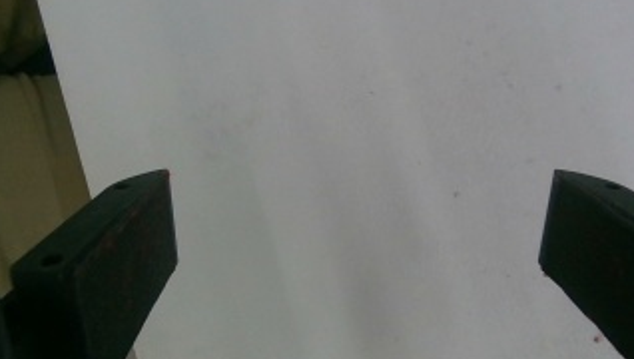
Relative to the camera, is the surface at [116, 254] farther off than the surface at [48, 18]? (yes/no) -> no
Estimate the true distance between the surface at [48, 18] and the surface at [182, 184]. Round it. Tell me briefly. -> Straight-line distance, the surface at [48, 18] to the surface at [182, 184]: 10 cm.
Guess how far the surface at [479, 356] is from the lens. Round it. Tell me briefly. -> The estimated depth of the surface at [479, 356] from the camera is 19 cm.
